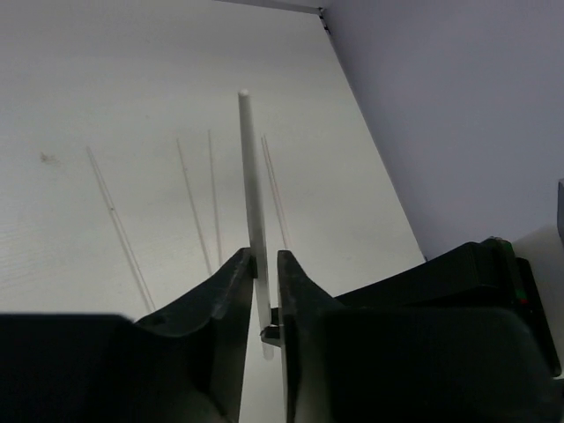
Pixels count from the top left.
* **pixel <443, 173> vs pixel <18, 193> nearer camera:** pixel <18, 193>
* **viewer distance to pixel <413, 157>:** 76.4 centimeters
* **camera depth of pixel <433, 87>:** 69.4 centimeters
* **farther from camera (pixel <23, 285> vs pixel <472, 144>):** pixel <472, 144>
